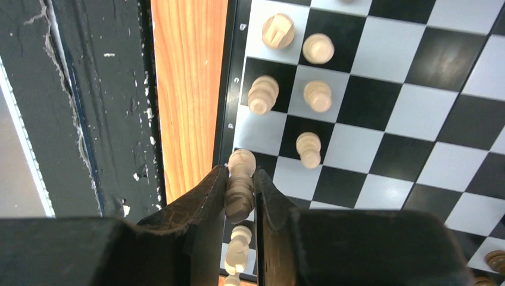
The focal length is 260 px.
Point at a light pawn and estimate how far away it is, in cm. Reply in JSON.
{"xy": [308, 149], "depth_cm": 15.2}
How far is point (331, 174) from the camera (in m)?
0.18
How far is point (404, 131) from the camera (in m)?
0.16
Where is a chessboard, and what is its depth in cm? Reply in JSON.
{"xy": [417, 107], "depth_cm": 15.4}
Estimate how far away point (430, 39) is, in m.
0.14
